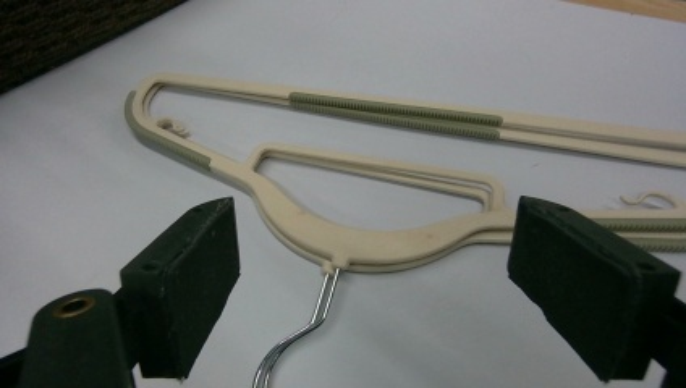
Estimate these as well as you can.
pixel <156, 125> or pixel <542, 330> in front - Pixel <542, 330>
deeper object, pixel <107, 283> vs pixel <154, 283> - Pixel <107, 283>
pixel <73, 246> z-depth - 204 millimeters
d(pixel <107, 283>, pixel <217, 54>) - 223 millimeters
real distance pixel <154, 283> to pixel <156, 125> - 230 millimeters
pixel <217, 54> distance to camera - 323 millimeters
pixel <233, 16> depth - 367 millimeters
